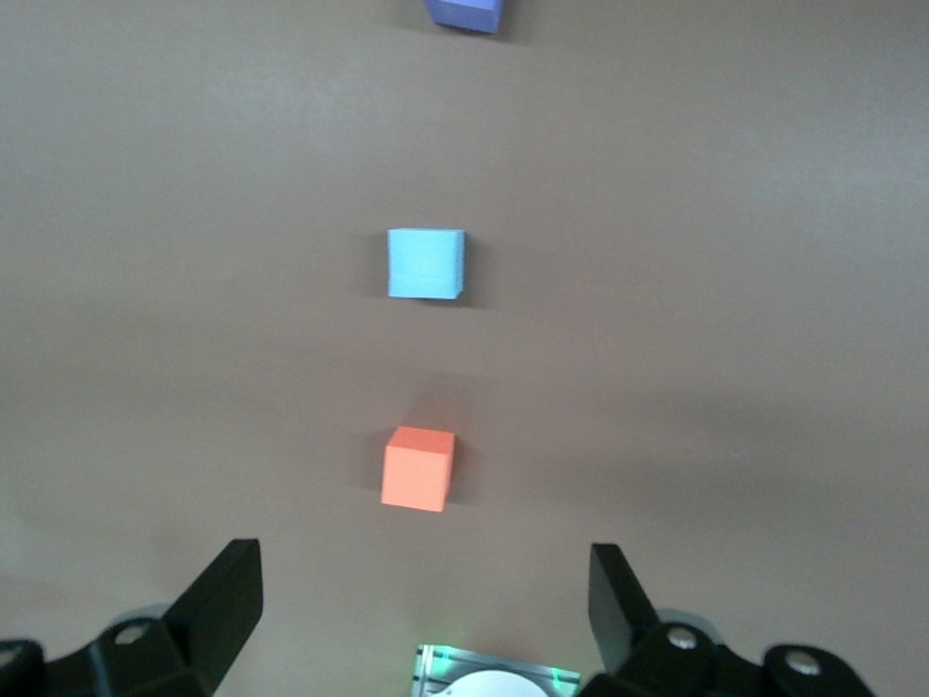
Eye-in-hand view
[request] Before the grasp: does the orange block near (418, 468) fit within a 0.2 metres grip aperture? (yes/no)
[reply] Yes.
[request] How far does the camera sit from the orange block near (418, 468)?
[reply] 0.557 metres.
